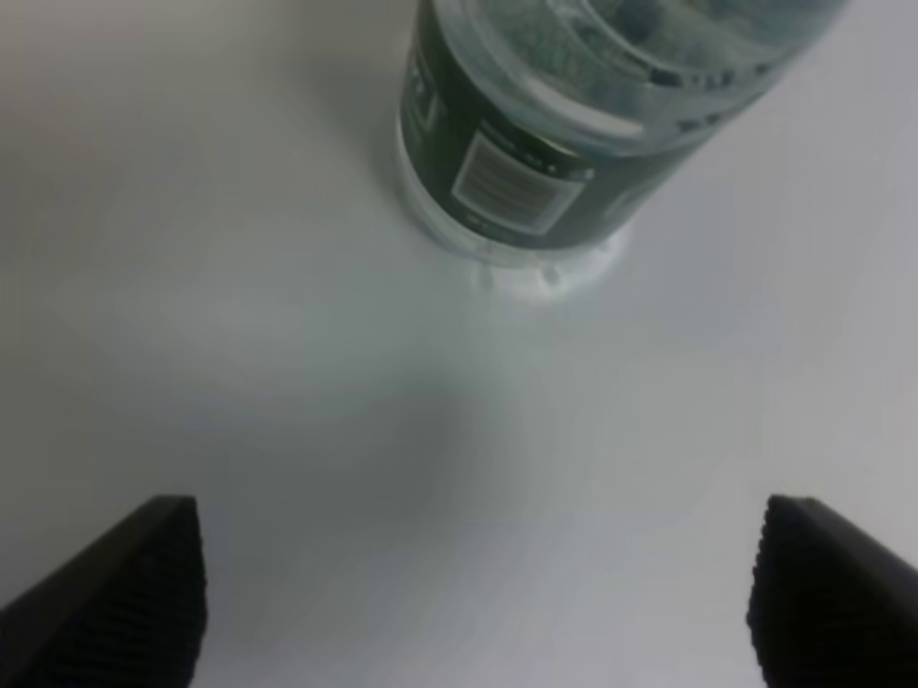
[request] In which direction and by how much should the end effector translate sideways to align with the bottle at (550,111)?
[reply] The left/right displacement of the bottle at (550,111) relative to the tool tip is 1.1 centimeters to the right.
